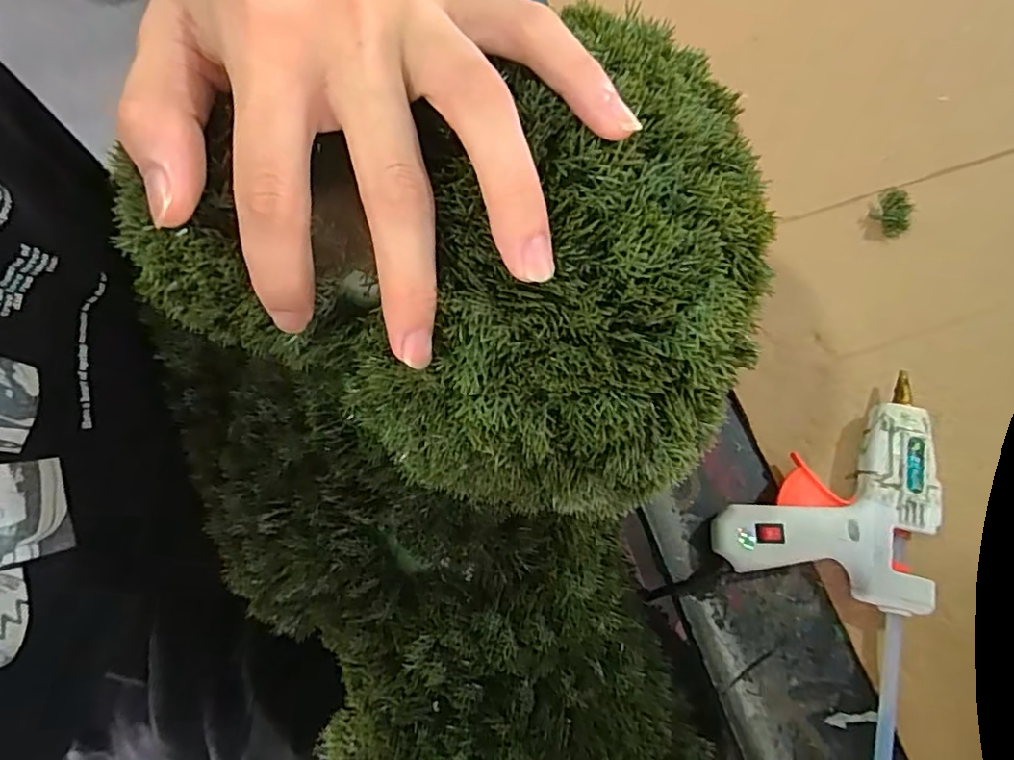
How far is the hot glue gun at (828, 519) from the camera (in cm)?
34.3
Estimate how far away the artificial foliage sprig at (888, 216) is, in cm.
39.8
